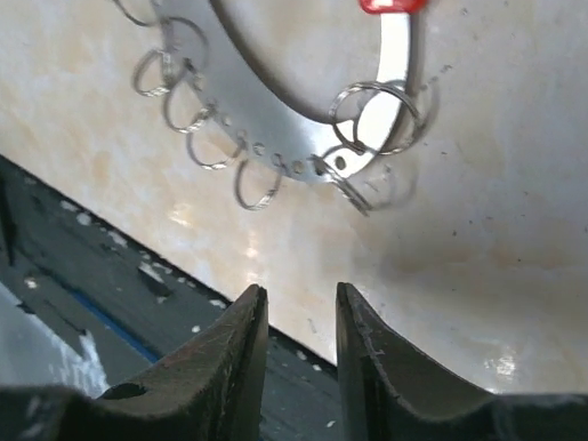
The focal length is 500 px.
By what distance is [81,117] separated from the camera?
24.1 centimetres

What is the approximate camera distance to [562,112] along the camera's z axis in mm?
103

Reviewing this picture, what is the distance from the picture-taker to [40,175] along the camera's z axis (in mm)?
297

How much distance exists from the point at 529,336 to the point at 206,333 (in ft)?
0.268

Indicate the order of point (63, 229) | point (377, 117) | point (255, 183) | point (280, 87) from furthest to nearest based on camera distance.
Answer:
point (63, 229) → point (255, 183) → point (280, 87) → point (377, 117)

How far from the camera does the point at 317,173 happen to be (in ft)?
0.503

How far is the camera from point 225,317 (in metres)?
0.113

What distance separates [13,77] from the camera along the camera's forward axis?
10.91 inches

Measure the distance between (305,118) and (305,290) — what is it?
61mm

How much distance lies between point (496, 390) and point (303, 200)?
3.18 inches

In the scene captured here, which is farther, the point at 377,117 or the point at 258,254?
the point at 258,254

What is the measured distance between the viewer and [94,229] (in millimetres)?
267

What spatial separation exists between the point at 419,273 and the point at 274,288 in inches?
2.51

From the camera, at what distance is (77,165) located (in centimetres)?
26.0

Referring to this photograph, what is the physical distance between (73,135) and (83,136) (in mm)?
11

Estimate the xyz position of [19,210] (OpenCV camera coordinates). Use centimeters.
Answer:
(-18.1, -0.6, 33.2)

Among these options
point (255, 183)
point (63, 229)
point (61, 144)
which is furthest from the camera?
point (63, 229)

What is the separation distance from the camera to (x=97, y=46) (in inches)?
8.34

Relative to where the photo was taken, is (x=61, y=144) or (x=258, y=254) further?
(x=61, y=144)

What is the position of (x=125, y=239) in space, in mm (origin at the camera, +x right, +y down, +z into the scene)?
(-85, 10, 252)

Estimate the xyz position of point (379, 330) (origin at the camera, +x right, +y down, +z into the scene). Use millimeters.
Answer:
(18, 23, 103)

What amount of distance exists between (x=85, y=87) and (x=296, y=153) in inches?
5.02

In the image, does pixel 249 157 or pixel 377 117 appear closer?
pixel 377 117
